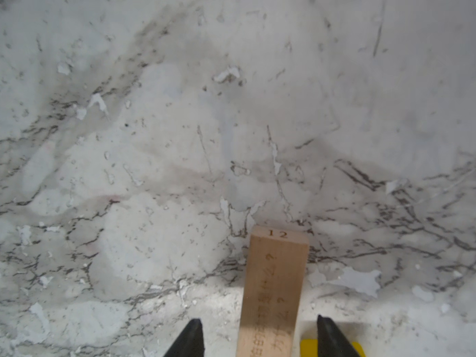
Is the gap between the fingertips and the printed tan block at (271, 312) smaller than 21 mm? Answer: yes
